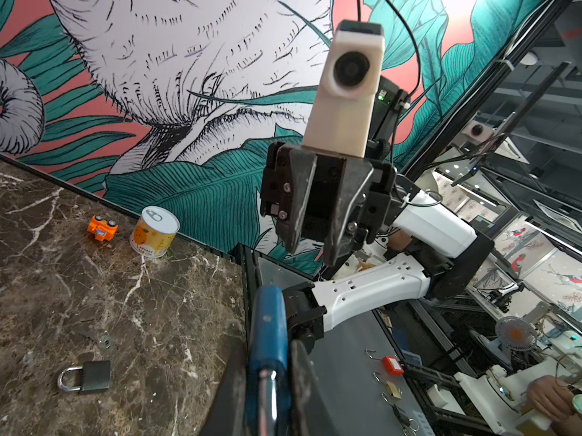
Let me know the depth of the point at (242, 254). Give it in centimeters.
I'd estimate 69 centimeters.
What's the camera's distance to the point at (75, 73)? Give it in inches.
I'd estimate 18 inches.
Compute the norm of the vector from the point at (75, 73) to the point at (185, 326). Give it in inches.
19 inches
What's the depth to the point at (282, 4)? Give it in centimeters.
It's roughly 48 centimeters from the lens.
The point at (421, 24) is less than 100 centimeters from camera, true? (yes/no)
Yes.
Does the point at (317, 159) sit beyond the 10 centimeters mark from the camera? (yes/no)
Yes.
